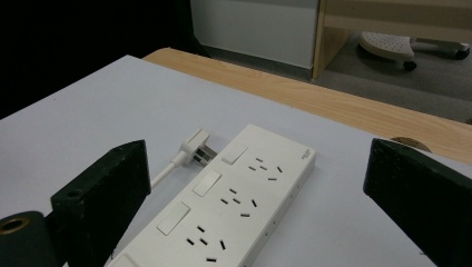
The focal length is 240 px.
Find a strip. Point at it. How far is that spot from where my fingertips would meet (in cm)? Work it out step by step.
Where the fingertips would meet: pixel (254, 147), depth ≈ 11.2 cm
Strip: pixel (234, 205), depth ≈ 21.2 cm
Ahead = object depth − fingertip depth = 21.2 − 11.2 = 10.0 cm
Right of the fingertips ≈ -1.0 cm
Down from the fingertips ≈ 5.7 cm
Total distance = √(ahead² + right² + down²) = √(10.0² + (-1.0)² + 5.7²) = 11.6 cm
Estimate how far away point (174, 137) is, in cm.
32.5
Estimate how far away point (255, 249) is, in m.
0.193
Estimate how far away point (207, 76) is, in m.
0.473
